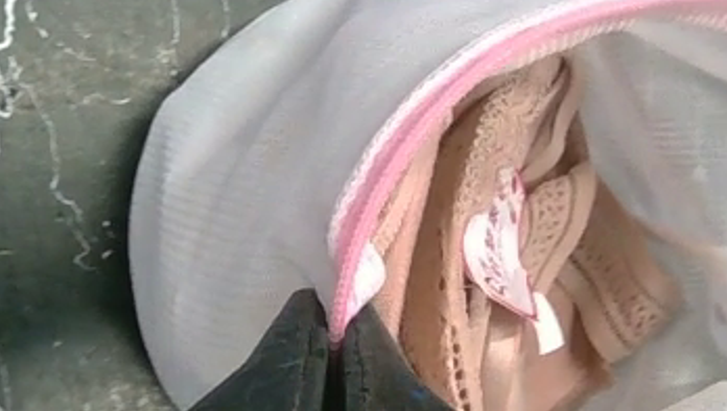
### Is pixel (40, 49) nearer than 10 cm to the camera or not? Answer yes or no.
no

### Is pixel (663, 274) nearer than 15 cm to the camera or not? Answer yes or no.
no

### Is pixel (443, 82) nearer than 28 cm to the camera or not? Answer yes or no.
yes

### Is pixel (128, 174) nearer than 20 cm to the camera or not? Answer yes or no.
no

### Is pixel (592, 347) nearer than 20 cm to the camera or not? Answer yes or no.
no

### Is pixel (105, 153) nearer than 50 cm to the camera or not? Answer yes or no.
yes

